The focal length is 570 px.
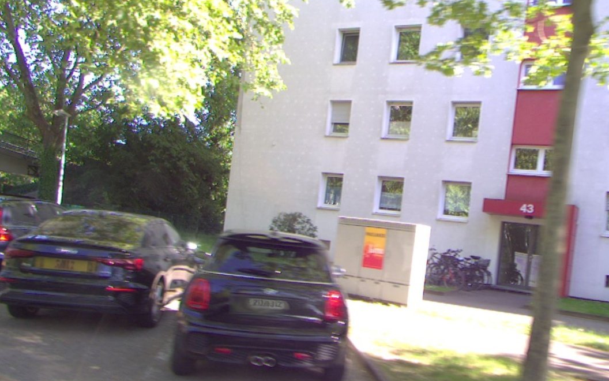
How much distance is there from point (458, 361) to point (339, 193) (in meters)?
16.2

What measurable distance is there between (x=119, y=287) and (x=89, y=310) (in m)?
0.46

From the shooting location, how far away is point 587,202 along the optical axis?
1713 cm

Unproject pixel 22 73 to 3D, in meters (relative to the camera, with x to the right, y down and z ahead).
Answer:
(-14.33, -5.65, 33.32)

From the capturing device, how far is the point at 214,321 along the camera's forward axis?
5.28 meters

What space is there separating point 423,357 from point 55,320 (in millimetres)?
4742

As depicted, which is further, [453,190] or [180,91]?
[453,190]

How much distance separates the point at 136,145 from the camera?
130ft

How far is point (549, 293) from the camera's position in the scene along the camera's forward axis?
4717mm

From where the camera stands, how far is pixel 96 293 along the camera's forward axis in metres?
7.01

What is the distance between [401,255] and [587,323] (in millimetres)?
4581

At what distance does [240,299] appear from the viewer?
5128mm

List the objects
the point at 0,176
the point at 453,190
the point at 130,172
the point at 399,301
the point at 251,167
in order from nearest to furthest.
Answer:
the point at 399,301 → the point at 453,190 → the point at 251,167 → the point at 130,172 → the point at 0,176

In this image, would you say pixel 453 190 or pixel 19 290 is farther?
pixel 453 190

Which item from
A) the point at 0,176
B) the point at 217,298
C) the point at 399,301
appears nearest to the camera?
the point at 217,298

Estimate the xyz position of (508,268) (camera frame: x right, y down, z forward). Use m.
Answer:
(7.50, 2.69, 19.99)

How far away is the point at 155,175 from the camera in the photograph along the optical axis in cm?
3783

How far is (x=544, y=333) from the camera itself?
4.69m

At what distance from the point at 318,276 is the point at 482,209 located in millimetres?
14777

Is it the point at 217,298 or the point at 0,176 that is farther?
the point at 0,176

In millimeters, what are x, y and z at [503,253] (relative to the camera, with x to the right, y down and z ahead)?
(6865, 2055, 18858)

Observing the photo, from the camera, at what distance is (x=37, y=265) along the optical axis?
713 cm

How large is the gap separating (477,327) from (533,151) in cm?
1278
